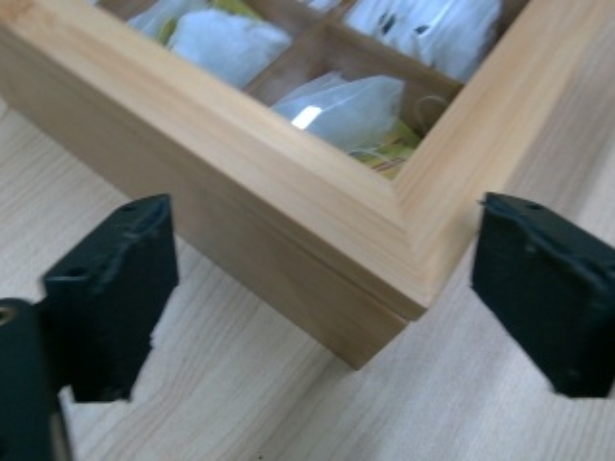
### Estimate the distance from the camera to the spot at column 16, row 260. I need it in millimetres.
180

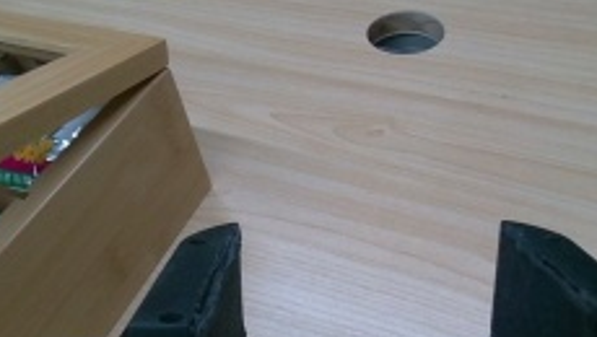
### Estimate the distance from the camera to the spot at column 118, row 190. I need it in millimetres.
230

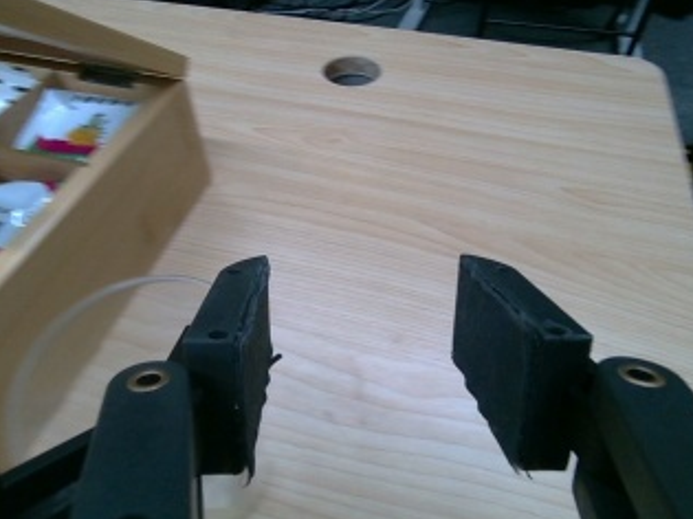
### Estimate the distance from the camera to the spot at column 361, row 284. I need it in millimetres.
267

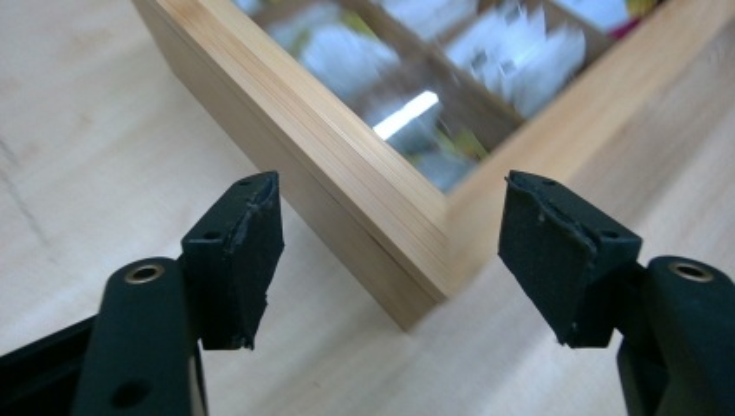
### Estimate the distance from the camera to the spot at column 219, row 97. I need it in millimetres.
187

